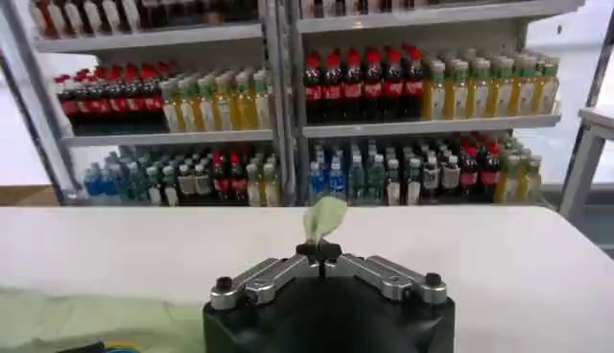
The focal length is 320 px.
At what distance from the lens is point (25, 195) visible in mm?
2135

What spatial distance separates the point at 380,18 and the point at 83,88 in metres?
1.137

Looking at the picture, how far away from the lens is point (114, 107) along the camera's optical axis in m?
1.236

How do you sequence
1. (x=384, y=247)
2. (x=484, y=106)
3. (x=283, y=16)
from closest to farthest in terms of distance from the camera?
(x=384, y=247) → (x=283, y=16) → (x=484, y=106)

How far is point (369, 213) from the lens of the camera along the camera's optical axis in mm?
480

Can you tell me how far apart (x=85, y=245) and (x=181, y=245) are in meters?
0.143

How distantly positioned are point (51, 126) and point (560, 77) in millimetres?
2863

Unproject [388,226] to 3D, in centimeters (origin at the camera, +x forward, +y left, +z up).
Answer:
(44.4, -10.8, -6.2)

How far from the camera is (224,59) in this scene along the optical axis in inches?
55.83

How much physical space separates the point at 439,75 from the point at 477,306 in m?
0.956

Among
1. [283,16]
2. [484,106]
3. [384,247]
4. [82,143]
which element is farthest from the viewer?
[82,143]

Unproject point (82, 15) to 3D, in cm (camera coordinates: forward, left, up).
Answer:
(115.0, 83.4, 61.0)

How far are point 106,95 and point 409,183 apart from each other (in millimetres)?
1221

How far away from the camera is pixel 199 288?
14.01 inches

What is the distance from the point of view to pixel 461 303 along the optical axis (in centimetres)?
31.3

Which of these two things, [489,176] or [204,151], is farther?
[204,151]

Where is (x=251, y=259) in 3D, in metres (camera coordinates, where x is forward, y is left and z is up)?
(0.397, 0.074, -0.096)

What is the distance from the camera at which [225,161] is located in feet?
4.292

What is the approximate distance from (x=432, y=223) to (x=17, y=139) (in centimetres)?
267.2

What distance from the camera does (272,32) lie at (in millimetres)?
979

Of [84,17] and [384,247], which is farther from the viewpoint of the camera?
[84,17]

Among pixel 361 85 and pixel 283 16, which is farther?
pixel 361 85

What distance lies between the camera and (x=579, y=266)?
0.349 m
